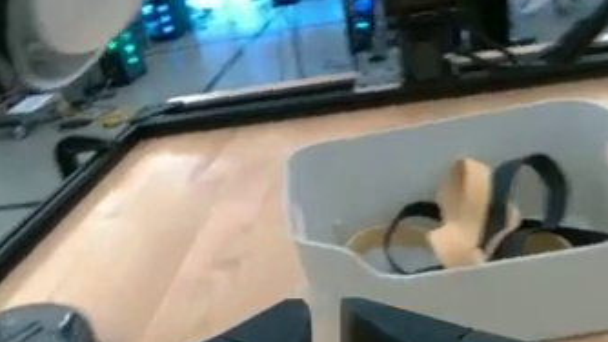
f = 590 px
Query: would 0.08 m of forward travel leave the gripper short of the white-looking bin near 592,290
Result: Yes.
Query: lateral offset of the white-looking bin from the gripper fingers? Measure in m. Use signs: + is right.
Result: 0.146
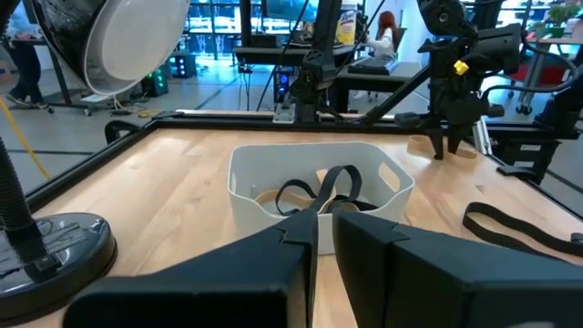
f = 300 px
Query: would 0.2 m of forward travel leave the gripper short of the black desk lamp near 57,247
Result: No.
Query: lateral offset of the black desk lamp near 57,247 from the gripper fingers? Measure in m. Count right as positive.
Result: -0.240
